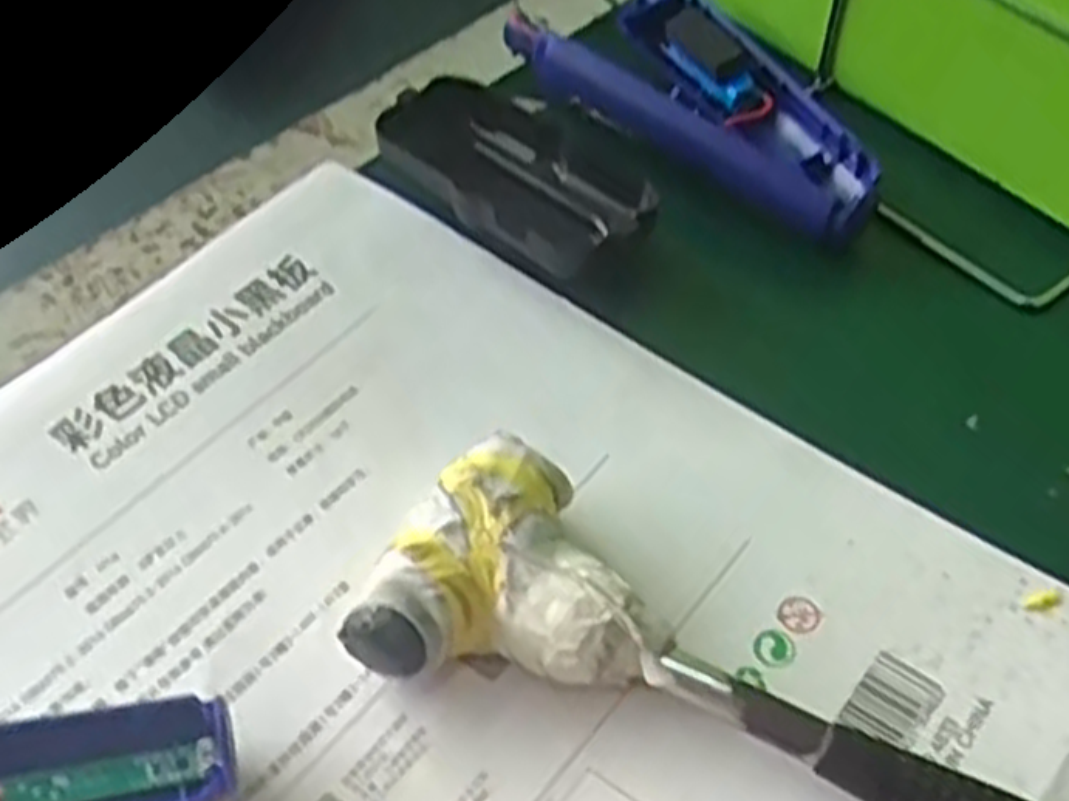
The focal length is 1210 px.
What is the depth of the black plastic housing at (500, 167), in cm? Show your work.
Endpoints: (401, 95), (624, 237)
True size ≈ 10.1 cm
Apparent size = √((624 - 401)² + (237 - 95)²) = 264 px
Depth = focal length × true size / apparent size = 1210 × 10.1 / 264 = 46.3 cm
